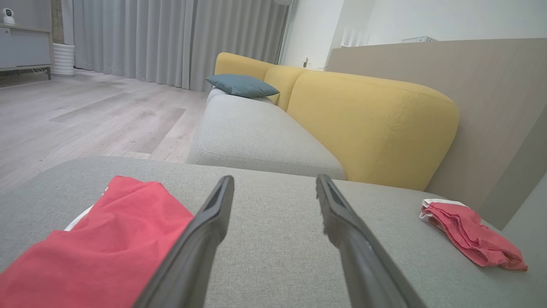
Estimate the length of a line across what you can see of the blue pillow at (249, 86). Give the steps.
Physical size ≈ 65.0 cm
Edges: (206, 78), (279, 92)
Apparent size = √((279 - 206)² + (92 - 78)²) = 74 px
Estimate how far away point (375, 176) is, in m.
0.743
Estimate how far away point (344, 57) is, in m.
1.575
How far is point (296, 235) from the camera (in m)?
0.314
